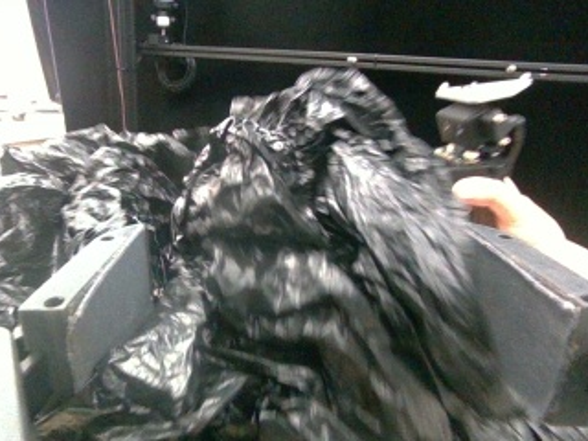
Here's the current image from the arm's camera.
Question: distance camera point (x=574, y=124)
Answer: Approximately 42.1in.

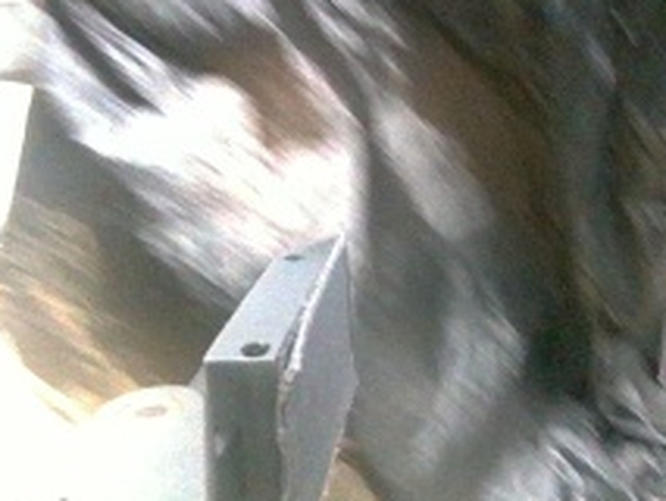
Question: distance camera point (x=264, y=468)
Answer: Approximately 2.9in.

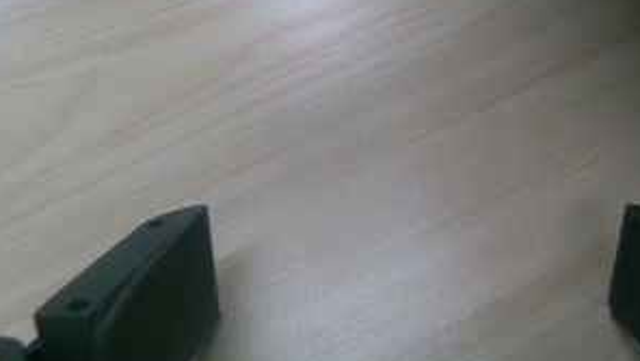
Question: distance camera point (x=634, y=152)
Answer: Approximately 4.9in.

